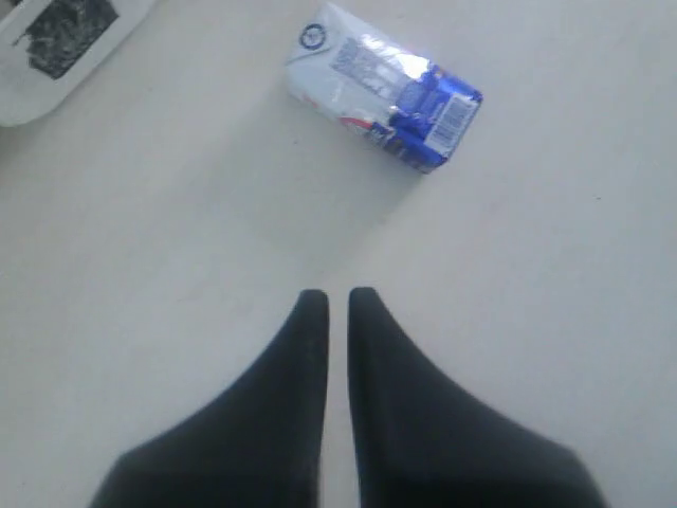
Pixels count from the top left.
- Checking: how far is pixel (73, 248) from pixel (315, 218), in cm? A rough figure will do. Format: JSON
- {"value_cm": 15}
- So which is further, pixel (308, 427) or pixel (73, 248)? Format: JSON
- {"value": "pixel (73, 248)"}
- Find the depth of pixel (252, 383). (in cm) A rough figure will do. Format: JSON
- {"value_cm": 8}
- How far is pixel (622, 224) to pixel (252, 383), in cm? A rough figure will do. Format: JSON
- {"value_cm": 30}
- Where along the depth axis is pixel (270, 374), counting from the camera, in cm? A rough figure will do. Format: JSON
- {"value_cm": 9}
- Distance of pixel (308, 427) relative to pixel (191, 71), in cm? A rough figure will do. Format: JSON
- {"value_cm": 30}
